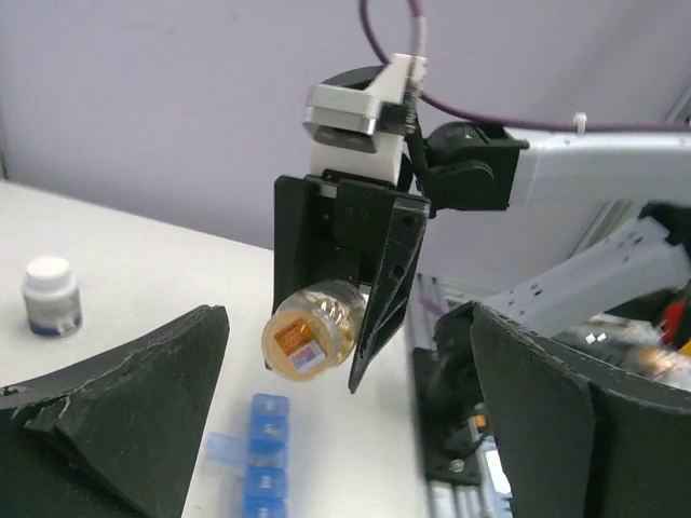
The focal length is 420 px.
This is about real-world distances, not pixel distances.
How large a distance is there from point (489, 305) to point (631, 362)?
471 millimetres

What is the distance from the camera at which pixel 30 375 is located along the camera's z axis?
1.418ft

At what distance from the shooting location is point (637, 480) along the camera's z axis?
63 mm

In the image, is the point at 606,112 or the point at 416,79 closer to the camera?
the point at 416,79

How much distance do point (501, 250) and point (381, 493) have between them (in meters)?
0.499

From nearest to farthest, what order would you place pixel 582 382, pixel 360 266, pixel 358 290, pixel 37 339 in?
pixel 582 382
pixel 360 266
pixel 358 290
pixel 37 339

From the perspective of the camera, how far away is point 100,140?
2.243ft

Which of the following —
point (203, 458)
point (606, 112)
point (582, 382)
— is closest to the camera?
point (582, 382)

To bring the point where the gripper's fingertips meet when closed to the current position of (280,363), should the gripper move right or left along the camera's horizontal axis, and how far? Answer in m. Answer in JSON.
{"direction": "left", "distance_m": 0.034}

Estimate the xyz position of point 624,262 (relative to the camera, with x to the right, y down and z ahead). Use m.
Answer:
(0.265, 0.000, 0.398)

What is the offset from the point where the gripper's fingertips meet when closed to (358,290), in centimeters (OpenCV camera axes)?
(1.0, 0.3, 17.7)

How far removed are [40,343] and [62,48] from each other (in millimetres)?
437

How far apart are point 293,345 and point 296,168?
524 mm

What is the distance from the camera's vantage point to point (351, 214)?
28.1 cm

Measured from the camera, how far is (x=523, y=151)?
32.9cm

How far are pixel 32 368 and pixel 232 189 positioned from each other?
393mm

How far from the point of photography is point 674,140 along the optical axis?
0.335m

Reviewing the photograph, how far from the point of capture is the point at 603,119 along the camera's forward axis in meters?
0.628

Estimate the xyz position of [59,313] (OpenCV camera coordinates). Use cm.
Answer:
(-31.0, 5.4, 45.4)

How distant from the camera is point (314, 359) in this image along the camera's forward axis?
219 mm

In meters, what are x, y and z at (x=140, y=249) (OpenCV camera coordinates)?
(-0.310, -0.020, 0.637)

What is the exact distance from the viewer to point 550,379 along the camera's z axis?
90 millimetres

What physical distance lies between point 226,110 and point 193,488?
520 mm

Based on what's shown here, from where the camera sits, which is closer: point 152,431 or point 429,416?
point 152,431

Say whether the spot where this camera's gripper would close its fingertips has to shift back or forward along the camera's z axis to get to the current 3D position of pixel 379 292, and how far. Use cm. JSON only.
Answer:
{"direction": "forward", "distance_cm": 11.8}

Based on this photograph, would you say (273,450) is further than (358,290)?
Yes

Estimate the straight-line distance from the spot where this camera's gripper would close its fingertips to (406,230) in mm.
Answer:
122
